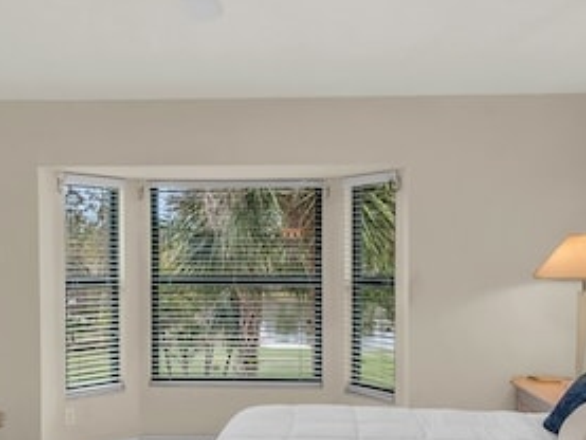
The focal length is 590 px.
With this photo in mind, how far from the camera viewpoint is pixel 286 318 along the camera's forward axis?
175 inches

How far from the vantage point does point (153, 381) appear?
4363 millimetres

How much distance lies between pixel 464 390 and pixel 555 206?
4.17 feet

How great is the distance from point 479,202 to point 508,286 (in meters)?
0.56

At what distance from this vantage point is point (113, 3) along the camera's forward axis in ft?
8.71

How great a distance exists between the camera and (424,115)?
3.82m

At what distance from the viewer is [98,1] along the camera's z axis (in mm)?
2638

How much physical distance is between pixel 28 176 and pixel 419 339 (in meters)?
2.72

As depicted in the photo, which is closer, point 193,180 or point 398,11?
point 398,11

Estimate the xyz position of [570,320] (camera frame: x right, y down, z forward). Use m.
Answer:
(1.73, 0.64, 3.69)

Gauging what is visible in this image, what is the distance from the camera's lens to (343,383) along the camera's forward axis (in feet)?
14.2

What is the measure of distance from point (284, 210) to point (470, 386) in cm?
182

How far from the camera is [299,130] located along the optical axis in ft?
12.6

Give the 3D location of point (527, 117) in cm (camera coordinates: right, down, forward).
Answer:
(144, -62, 376)

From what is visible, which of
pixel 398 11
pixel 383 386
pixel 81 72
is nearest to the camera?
pixel 398 11

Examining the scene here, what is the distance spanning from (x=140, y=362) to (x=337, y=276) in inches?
63.8

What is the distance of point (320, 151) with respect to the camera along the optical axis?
12.6ft

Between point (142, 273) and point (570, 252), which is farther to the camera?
point (142, 273)

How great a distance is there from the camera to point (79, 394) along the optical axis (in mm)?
4036

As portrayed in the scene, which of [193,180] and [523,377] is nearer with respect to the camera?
[523,377]

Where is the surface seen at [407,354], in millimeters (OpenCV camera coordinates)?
(729, 870, 3739)

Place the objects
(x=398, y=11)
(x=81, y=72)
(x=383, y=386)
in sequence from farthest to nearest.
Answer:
(x=383, y=386)
(x=81, y=72)
(x=398, y=11)

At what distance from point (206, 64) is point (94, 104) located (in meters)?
0.98
